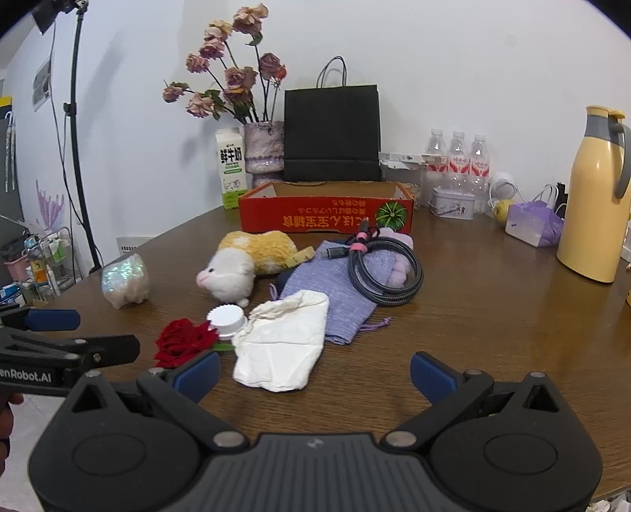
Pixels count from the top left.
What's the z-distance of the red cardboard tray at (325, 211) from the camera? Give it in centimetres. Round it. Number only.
53
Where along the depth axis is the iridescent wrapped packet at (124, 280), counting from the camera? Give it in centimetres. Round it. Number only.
30
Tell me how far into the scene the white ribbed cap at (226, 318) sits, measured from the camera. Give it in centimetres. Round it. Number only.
27
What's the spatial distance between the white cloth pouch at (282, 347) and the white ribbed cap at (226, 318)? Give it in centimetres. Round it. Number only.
7
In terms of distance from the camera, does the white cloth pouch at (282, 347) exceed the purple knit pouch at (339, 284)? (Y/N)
N
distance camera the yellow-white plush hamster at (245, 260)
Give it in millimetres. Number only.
324
